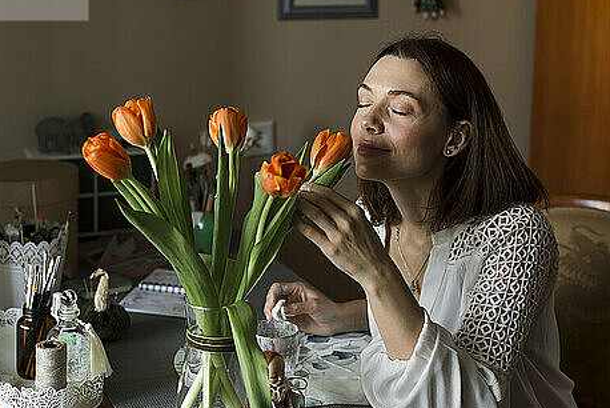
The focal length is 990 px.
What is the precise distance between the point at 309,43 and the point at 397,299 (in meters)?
1.14

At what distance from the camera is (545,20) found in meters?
2.48

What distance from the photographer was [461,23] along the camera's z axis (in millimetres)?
2425

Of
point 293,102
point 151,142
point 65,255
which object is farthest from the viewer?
point 293,102

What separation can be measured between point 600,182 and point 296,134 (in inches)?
29.5

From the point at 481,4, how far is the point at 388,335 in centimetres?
142

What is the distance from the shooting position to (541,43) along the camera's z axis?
2.50 meters

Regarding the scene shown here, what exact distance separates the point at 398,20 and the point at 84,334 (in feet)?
4.17

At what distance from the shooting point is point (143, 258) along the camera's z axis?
2033 mm

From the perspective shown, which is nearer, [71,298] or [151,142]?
[151,142]

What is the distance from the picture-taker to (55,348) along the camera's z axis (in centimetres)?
128

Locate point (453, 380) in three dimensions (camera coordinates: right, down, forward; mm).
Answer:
(182, 216, 1216)

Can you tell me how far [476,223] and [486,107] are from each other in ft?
0.54

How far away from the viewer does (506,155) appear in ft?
4.61

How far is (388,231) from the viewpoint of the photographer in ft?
5.19

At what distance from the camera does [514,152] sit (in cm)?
141

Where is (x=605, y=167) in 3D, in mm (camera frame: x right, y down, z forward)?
(720, -88, 2381)

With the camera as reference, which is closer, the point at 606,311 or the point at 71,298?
the point at 71,298

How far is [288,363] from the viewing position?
4.08 feet

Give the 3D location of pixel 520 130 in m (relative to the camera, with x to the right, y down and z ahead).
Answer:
(0.56, -0.19, 2.58)

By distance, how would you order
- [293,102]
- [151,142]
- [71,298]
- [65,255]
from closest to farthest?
1. [151,142]
2. [71,298]
3. [65,255]
4. [293,102]

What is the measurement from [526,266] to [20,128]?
1101 millimetres
